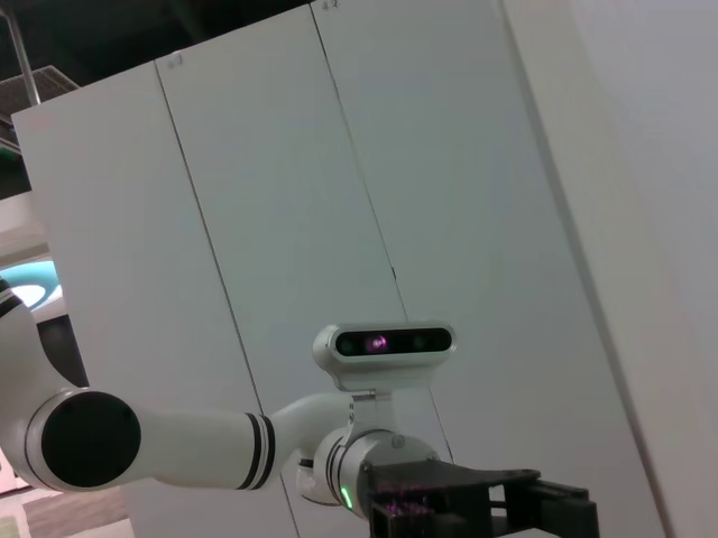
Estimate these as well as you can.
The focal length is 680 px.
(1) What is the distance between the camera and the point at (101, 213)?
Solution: Somewhere near 1.49m.
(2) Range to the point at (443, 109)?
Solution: The depth is 1.40m.
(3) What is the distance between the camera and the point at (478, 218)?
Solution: Somewhere near 1.38m.
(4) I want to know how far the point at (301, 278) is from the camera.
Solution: The point at (301, 278) sits about 1.43m away.
